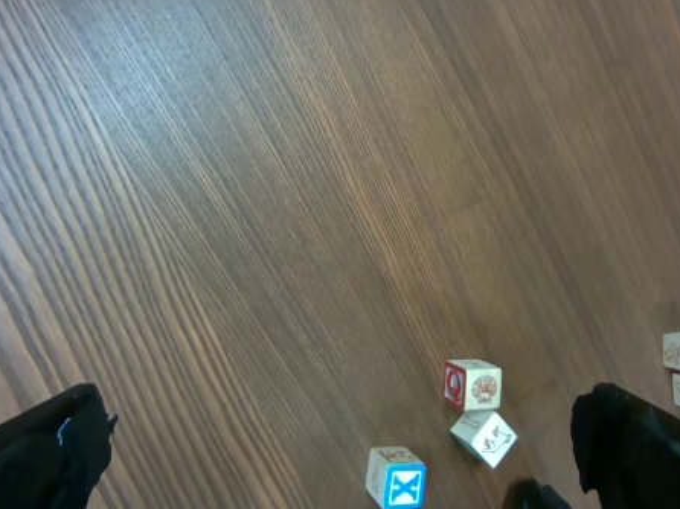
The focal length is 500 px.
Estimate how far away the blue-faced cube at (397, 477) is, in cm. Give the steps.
Real span ~ 4.1 cm
Edges: (366, 477), (426, 477)
Span in pixels = 426 - 366 = 60 px
Distance from the camera = focal length * real span / span in pixels = 500 * 4.1 / 60 = 34.2 cm
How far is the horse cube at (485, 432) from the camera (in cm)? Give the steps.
Real span ~ 3.2 cm
Edges: (471, 450), (499, 416)
Span in pixels = sqrt((499 - 471)**2 + (450 - 416)**2) = 44 px
Distance from the camera = focal length * real span / span in pixels = 500 * 3.2 / 44 = 36.4 cm
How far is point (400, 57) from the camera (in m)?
0.37
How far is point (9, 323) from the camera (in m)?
0.28
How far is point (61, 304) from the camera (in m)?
0.29
